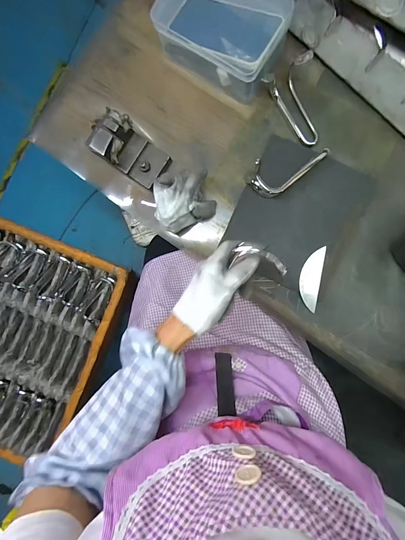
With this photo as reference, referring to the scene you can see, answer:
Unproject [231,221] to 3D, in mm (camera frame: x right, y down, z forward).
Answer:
(46, -77, 457)

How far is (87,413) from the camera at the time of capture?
343 millimetres

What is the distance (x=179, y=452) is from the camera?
269 millimetres

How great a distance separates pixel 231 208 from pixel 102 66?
0.324m

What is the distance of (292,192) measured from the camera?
0.431 metres

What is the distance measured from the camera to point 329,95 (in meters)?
0.449

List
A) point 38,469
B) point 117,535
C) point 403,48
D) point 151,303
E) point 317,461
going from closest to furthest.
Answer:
point 117,535
point 317,461
point 38,469
point 403,48
point 151,303

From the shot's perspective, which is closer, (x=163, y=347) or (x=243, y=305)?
(x=163, y=347)

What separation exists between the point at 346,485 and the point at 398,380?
0.265 m

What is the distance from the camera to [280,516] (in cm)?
19.1

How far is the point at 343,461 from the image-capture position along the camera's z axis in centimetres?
26.8

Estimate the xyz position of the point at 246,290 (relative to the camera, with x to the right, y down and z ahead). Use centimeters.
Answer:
(7.1, 3.3, 46.8)

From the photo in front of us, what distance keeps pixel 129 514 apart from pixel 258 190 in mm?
408

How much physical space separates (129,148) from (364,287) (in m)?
0.422

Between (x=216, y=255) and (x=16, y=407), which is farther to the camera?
(x=16, y=407)

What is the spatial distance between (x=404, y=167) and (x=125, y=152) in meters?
0.433

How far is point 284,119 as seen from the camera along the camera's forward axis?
45.9cm

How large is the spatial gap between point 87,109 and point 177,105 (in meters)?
0.155

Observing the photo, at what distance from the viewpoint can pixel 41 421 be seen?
0.757 metres

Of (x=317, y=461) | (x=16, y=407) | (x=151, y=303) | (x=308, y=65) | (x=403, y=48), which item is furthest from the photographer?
(x=16, y=407)

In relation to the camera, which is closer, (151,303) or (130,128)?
(130,128)

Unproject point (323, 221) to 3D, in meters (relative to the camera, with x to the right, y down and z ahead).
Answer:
(0.182, -0.073, 0.435)

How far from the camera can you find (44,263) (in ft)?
2.526
